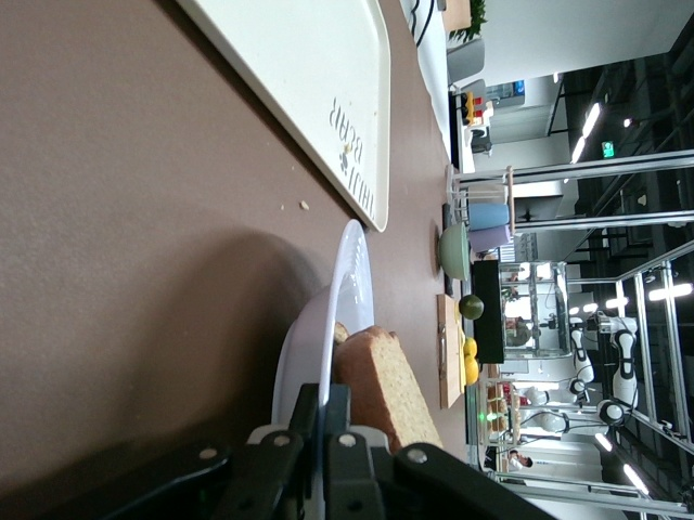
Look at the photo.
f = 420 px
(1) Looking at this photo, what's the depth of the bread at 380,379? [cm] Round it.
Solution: 19 cm
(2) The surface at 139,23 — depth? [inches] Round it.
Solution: 6 in
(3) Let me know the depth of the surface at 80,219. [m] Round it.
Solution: 0.13 m
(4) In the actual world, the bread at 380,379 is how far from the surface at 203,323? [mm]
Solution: 82 mm
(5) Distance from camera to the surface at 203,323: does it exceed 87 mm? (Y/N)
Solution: Y
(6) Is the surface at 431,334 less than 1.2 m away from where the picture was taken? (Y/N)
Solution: Y
